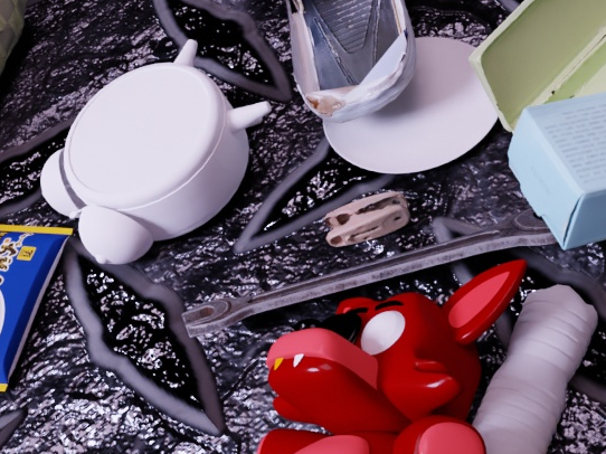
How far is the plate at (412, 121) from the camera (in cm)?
75.5
